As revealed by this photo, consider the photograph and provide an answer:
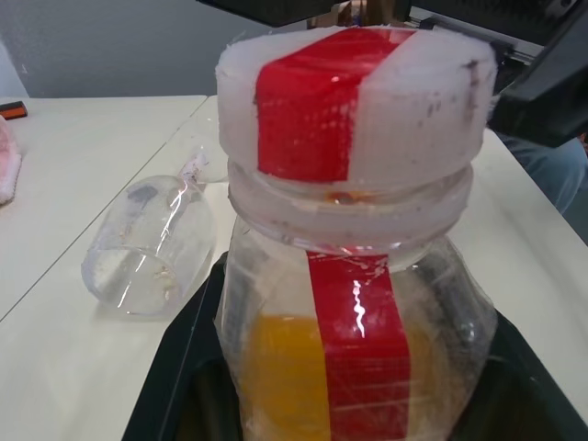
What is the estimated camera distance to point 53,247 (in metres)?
0.299

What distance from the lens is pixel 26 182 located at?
0.395 metres

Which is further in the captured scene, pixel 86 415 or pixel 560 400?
pixel 86 415

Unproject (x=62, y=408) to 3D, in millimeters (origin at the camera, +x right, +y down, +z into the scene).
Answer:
(-121, 98, 188)

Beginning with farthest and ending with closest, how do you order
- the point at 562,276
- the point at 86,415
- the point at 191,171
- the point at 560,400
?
1. the point at 191,171
2. the point at 562,276
3. the point at 86,415
4. the point at 560,400

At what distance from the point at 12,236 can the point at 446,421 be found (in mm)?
375

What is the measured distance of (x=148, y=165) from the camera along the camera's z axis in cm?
40.4

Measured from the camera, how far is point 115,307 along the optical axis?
0.238 m

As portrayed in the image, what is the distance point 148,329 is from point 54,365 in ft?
0.177

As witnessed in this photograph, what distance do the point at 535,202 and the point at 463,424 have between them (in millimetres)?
314

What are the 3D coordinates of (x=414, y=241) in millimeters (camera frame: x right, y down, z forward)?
(20, 3, 61)

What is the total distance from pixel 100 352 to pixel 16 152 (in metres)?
0.352

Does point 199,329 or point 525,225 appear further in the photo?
point 525,225

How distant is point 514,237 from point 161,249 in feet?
0.848

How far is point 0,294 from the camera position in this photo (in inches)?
10.15

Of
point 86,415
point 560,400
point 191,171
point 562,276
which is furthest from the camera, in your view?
point 191,171

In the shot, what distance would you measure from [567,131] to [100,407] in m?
0.225

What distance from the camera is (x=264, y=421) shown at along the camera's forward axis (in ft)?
0.202

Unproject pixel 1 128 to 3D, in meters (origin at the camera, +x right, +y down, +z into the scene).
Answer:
(-0.338, -0.108, 0.413)

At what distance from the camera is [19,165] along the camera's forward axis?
0.423 meters

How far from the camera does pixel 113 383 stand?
0.198 meters

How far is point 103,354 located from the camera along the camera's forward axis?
0.702 feet
